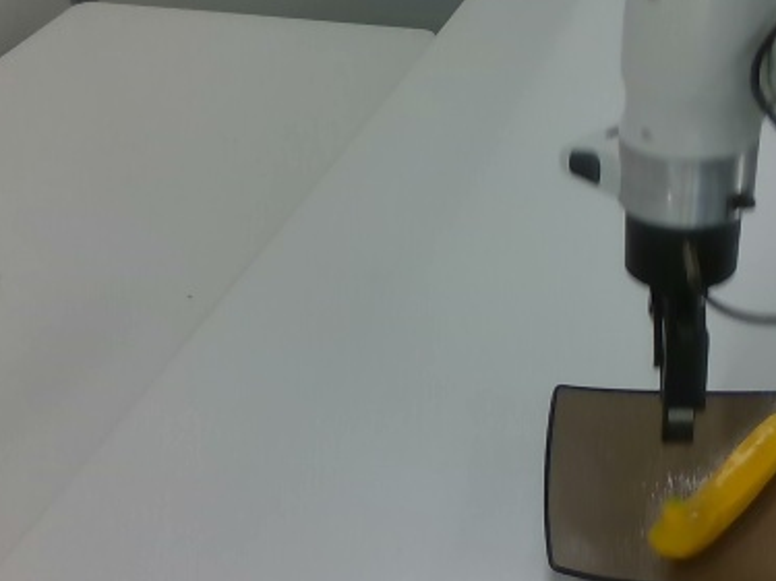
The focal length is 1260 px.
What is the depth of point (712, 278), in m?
0.82
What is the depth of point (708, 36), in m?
0.72
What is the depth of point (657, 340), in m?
0.85
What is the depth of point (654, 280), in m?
0.83
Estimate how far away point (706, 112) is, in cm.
75.0
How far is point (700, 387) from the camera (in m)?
0.82
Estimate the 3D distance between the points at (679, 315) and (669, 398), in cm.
5.5
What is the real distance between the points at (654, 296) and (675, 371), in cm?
7.9
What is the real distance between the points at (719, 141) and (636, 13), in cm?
9.2
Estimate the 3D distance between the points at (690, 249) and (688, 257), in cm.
0.6
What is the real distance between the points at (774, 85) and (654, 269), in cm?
13.8
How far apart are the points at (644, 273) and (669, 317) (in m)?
0.03
